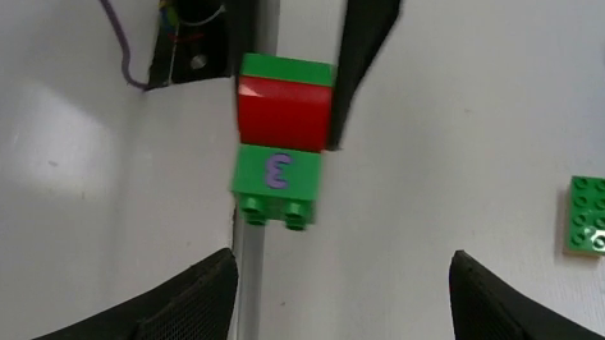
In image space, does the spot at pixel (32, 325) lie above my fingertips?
No.
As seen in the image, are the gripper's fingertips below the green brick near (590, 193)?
Yes.
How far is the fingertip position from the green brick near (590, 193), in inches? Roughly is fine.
It measures 13 inches.
